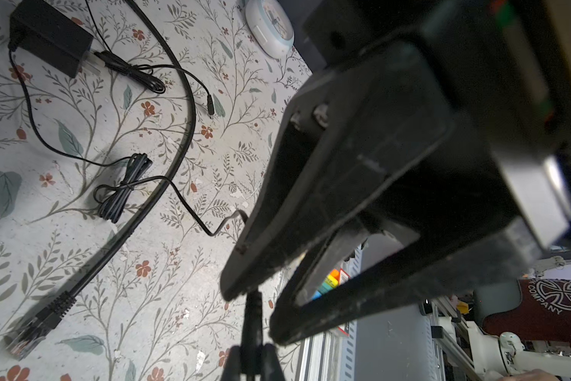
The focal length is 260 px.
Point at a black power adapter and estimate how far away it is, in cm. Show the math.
Position in the image: (44, 32)
Opposite edges: (37, 56), (60, 12)
Span in pixels = sqrt((60 - 37)**2 + (56 - 12)**2) = 50 px
Actual span ~ 4.0 cm
Distance from the camera = focal length * actual span / span in pixels = 260 * 4.0 / 50 = 20.8 cm
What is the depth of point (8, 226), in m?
0.184
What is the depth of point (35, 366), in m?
0.175
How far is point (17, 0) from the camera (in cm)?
22.4
